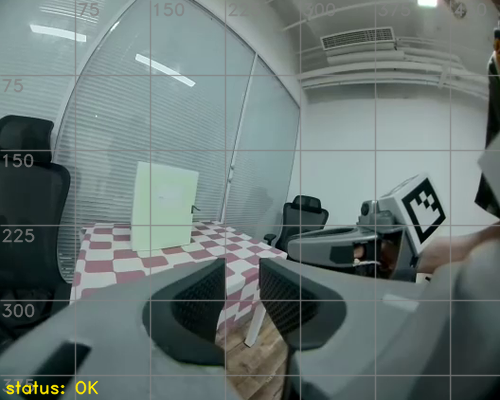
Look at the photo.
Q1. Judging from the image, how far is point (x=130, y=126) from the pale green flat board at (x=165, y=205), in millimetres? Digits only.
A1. 501

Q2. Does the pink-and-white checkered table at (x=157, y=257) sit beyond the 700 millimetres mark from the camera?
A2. No.

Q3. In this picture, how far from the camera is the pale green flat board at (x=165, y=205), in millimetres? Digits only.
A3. 487

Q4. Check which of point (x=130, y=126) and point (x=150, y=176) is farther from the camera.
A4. point (x=130, y=126)

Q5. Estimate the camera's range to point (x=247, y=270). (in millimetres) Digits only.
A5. 509

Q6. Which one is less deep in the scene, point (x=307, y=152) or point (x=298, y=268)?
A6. point (x=298, y=268)

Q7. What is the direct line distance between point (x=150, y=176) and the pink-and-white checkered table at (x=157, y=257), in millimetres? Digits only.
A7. 288

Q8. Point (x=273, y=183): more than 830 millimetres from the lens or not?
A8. Yes.

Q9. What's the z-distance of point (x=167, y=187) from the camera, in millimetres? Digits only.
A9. 483

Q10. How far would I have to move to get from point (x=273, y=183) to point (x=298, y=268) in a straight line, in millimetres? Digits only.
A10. 1584

